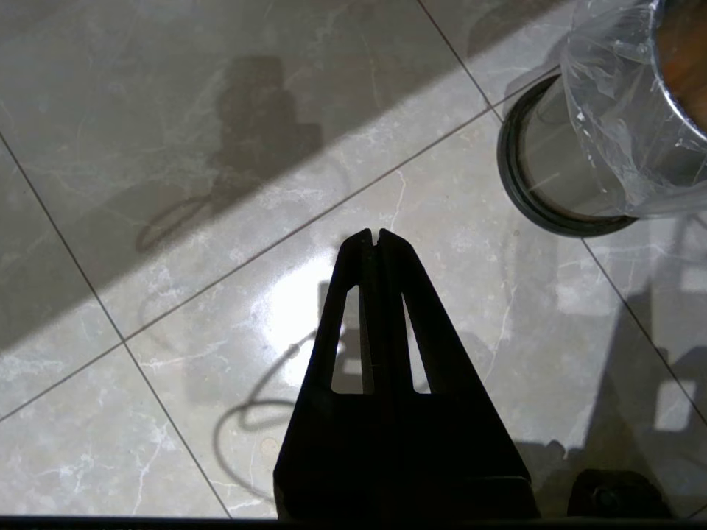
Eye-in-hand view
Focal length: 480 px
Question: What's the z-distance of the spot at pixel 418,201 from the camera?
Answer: Relative to the camera, the spot at pixel 418,201 sits at a depth of 679 millimeters.

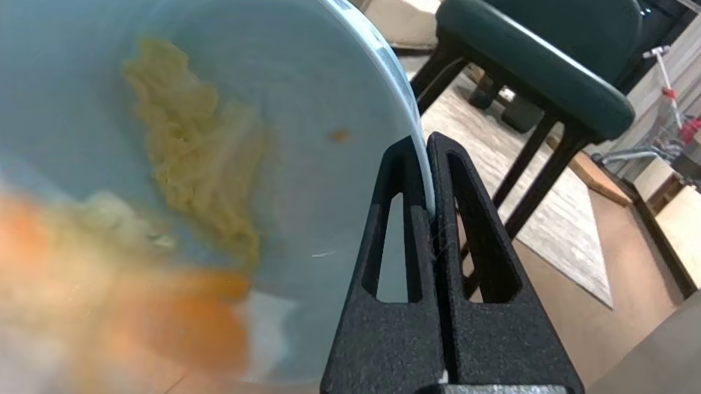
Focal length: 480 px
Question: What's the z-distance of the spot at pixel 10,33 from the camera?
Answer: Relative to the camera, the spot at pixel 10,33 sits at a depth of 123 millimeters.

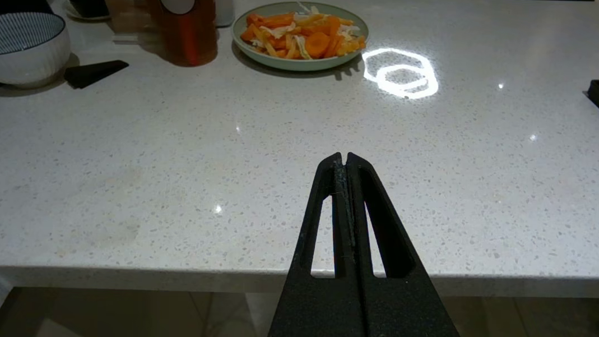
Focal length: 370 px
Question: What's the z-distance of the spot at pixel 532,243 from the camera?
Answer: Relative to the camera, the spot at pixel 532,243 sits at a depth of 300 millimeters.

